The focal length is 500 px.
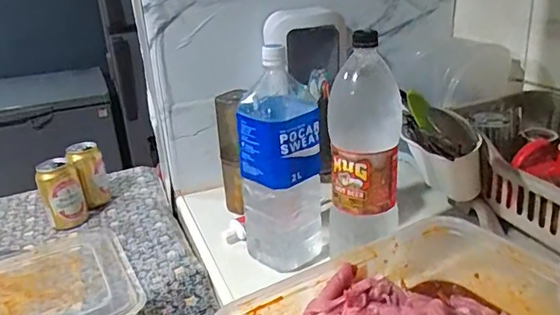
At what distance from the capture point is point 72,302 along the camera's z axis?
0.676m

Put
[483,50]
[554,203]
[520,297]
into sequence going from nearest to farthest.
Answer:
[520,297] → [554,203] → [483,50]

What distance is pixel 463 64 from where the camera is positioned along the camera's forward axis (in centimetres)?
85.3

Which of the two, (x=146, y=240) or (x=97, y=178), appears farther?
(x=97, y=178)

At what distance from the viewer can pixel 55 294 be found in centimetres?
69.4

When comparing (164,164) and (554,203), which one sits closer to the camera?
(554,203)

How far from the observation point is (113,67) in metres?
2.069

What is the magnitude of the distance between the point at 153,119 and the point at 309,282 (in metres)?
0.608

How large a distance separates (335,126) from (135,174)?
602 mm

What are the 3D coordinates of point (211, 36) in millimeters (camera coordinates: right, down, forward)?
(-124, -219, 912)

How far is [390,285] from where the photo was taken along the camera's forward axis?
1.742 feet

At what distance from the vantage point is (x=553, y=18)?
834 mm

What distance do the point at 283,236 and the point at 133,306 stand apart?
220 millimetres

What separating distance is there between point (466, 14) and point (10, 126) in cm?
178.6

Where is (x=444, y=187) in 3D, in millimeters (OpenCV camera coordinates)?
(264, 48, 804)

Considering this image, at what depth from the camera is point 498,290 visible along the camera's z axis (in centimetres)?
59.6

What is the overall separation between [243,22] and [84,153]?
1.215 feet

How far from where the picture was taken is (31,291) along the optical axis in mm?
702

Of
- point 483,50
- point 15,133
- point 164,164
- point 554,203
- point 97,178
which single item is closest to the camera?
point 554,203

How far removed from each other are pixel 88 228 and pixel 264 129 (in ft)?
1.381

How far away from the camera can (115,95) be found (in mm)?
2090

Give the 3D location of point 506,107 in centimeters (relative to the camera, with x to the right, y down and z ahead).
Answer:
(39.1, -8.6, 86.7)

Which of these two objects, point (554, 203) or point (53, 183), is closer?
point (554, 203)
